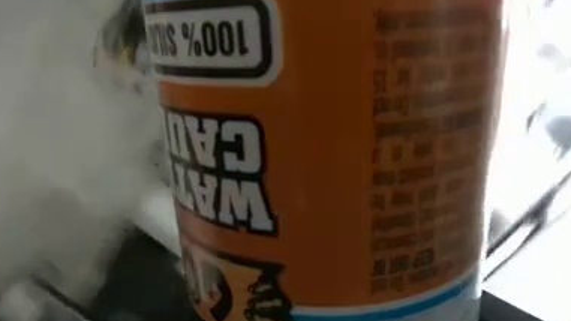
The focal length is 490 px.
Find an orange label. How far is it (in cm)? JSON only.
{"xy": [325, 126], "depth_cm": 5.6}
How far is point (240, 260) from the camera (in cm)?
6.5
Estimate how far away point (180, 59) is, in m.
0.061
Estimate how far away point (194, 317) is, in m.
0.081
